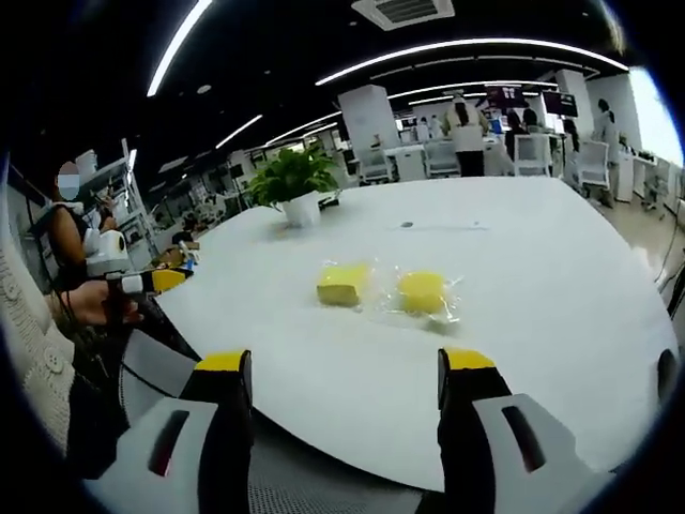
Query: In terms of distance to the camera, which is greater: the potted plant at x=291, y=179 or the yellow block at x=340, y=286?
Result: The potted plant
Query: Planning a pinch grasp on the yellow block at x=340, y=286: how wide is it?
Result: 9.2cm
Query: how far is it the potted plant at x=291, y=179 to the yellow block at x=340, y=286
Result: 55.8cm
